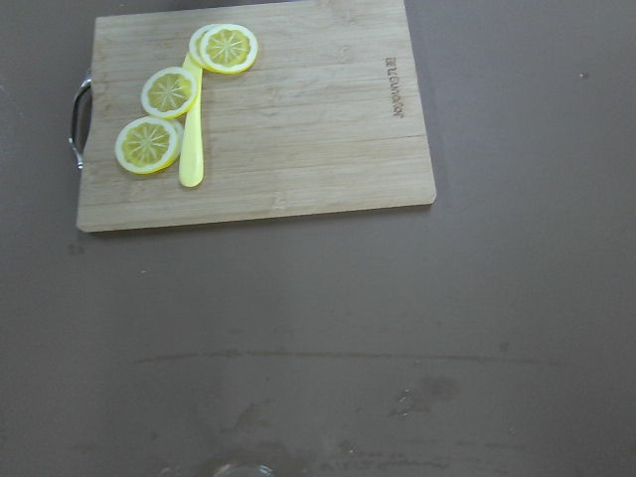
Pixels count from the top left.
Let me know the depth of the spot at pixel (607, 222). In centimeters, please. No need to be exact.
42 cm
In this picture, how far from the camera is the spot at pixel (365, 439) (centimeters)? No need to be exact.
37 cm
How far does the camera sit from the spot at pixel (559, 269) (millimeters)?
411 mm
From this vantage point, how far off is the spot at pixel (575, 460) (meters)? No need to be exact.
0.36 m
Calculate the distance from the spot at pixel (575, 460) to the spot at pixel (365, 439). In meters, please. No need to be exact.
0.17 m
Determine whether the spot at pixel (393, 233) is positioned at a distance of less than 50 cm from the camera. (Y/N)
Y
